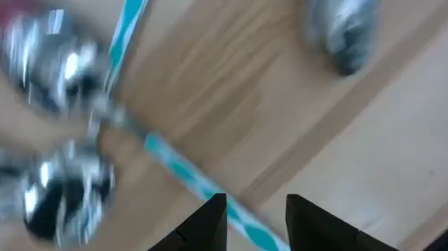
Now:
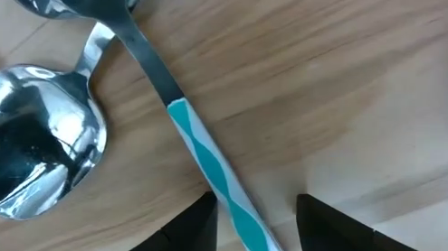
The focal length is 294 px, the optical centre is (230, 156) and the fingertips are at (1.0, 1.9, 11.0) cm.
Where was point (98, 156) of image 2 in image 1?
[113, 190]
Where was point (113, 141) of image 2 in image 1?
[119, 178]
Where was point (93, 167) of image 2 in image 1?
[113, 197]
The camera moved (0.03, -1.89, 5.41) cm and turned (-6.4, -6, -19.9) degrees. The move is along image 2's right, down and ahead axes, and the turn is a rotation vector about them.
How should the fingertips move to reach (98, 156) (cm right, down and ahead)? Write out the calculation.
Match in image 1: (113, 190)
Lens distortion: small
With the camera's turn undone = (113, 190) rotated by (6.4, 6, 19.9) degrees = (148, 122)
Disparity in x = 148 - 98 = 50 px
Pixels from centre = 148 - 230 = -82 px
Depth = (focal length × move right - pixels from centre × move ahead) / disparity = (294 × 0.03 - (-82) × 5.41) / 50 = (8.82 - (-443.62)) / 50 = 452.44 / 50 = 9.0 cm
Right of the camera = (x - centre x) × depth / focal length = (98 - 230) × 9.0 / 294 = -4.0 cm
Down from the camera = (y - centre y) × depth / focal length = (156 - 156) × 9.0 / 294 = 0.0 cm
From the fingertips = (right, down, depth) - fingertips = (-4.0, 0.0, 9.0) - (1.0, 1.9, 11.0) = (-5.0, -1.9, -2.0) cm
Is that point where the fingertips would close? no
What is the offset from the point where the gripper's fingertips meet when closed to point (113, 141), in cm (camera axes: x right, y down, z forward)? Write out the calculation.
Match in image 1: (119, 178)
Lens distortion: small
With the camera's turn undone = (119, 178) rotated by (6.4, 6, 19.9) degrees = (157, 113)
Disparity in x = 157 - 113 = 44 px
Pixels from centre = 157 - 230 = -73 px
Depth = (focal length × move right - pixels from centre × move ahead) / disparity = (294 × 0.03 - (-73) × 5.41) / 44 = (8.82 - (-394.93)) / 44 = 403.75 / 44 = 9.2 cm
Right of the camera = (x - centre x) × depth / focal length = (113 - 230) × 9.2 / 294 = -3.7 cm
Down from the camera = (y - centre y) × depth / focal length = (141 - 156) × 9.2 / 294 = -0.5 cm
From the fingertips = (right, down, depth) - fingertips = (-3.7, -0.5, 9.2) - (1.0, 1.9, 11.0) = (-4.7, -2.4, -1.8) cm
Is that point where the fingertips would close? no
